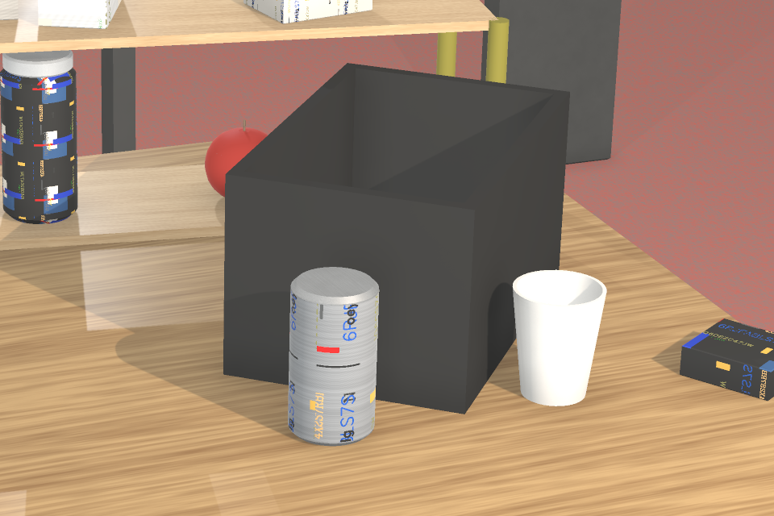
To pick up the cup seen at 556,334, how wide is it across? 6 cm
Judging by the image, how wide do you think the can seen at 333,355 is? 6 cm
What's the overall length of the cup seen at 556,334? 11 cm
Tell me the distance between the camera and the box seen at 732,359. 209 cm
